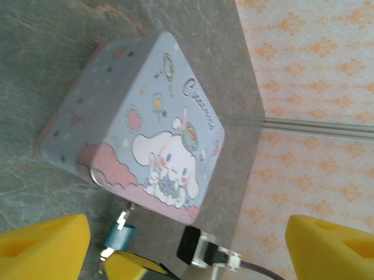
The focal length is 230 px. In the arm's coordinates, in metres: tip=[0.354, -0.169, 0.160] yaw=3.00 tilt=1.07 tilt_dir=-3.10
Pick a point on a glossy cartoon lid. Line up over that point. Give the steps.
Glossy cartoon lid: at (164, 134)
Where the gripper would land: (10, 162)
Offset right in the image: about 0.085 m
Offset up in the image: about 0.009 m
Image right, in the arm's axes = (cos(yaw), sin(yaw)) = (cos(3.00), sin(3.00)) = (-0.990, 0.141)
Image up, in the arm's axes = (-sin(yaw), cos(yaw)) = (-0.141, -0.990)
Move = offset right * image right + offset up * image up = 0.085 * (-0.990, 0.141) + 0.009 * (-0.141, -0.990) = (-0.085, 0.003) m
Goal = tip + move = (0.354, -0.169) + (-0.085, 0.003) = (0.269, -0.166) m
Distance to move = sqrt((-0.085)^2 + 0.003^2) = 0.085 m
Already lined up (within 0.02 m)? 0.085 >= 0.02, so no
